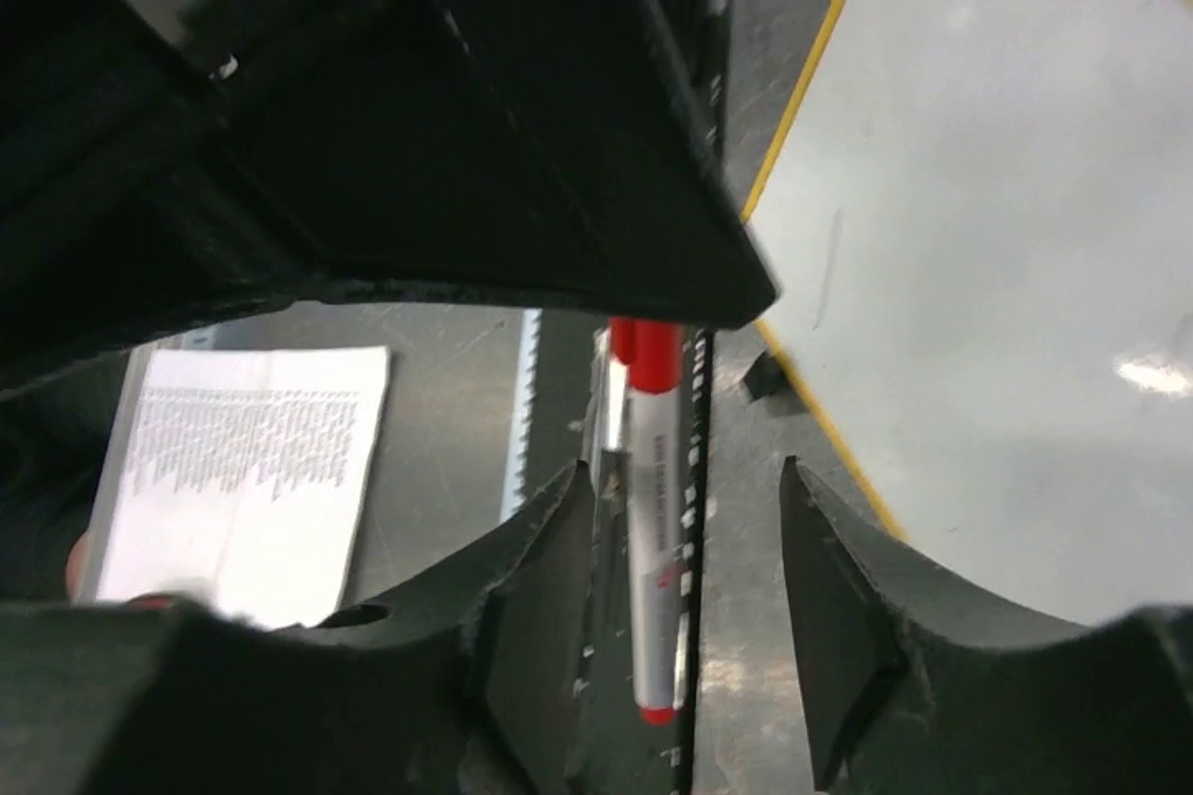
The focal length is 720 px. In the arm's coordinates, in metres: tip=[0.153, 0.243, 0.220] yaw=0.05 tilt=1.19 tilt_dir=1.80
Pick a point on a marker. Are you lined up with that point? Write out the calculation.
Marker: at (653, 376)
Going straight down, the gripper lands at: (881, 543)
Gap right in the image ≈ -0.001 m
Gap up in the image ≈ 0.018 m
Image right, in the arm's axes = (cos(yaw), sin(yaw)) = (cos(0.05), sin(0.05)) = (0.999, 0.050)
Image up, in the arm's axes = (-sin(yaw), cos(yaw)) = (-0.050, 0.999)
Move = gap right × image right + gap up × image up = -0.001 × (0.999, 0.050) + 0.018 × (-0.050, 0.999) = (-0.002, 0.018) m
New position = tip + move = (0.153, 0.243) + (-0.002, 0.018) = (0.151, 0.261) m
Length of the move = √((-0.002)² + 0.018²) = 0.018 m
Lined up (within 0.02 m)? 0.018 < 0.02, so yes
